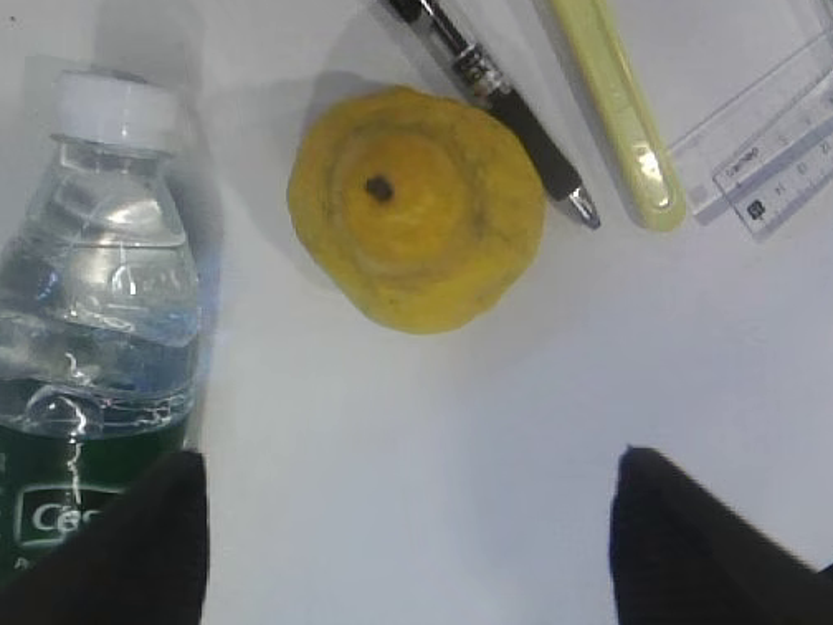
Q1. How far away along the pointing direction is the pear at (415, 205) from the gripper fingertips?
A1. 7.7 centimeters.

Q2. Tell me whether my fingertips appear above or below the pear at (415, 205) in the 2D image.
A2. Below.

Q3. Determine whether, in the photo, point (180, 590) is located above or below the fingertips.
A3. Below.

